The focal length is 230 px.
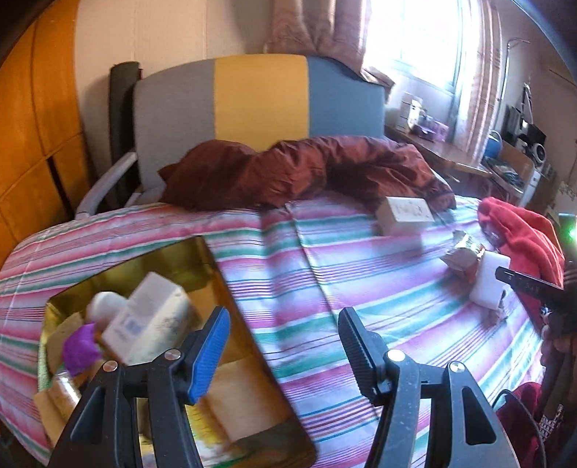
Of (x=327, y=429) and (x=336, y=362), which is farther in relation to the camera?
(x=336, y=362)

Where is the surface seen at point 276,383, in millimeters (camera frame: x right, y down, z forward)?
(-9, 114, 144)

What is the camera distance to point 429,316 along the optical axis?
0.249 meters

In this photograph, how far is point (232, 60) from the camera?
702 mm

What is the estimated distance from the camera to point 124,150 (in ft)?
2.636

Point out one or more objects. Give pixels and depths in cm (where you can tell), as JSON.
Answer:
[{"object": "headboard", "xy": [259, 98], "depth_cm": 78.0}, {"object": "dark red quilt", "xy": [288, 171], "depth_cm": 36.4}, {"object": "white carton", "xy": [149, 321], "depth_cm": 16.7}, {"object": "block", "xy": [489, 284]}, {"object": "gold-lined box", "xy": [211, 277], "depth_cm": 27.9}]

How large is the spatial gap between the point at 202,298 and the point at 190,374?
209mm

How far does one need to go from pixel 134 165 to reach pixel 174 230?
76.7 cm

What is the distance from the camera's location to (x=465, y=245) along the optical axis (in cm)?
29.0

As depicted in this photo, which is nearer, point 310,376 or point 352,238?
point 310,376

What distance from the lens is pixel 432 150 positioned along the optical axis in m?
0.874

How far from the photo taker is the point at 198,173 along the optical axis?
374 millimetres

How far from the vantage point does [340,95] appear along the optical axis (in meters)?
0.820

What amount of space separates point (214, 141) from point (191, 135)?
0.454 metres

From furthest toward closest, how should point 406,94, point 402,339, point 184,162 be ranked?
1. point 406,94
2. point 184,162
3. point 402,339

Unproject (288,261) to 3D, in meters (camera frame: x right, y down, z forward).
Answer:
(0.000, 0.039, 0.313)

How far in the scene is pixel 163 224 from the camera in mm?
366

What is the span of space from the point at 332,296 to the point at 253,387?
15.5 cm
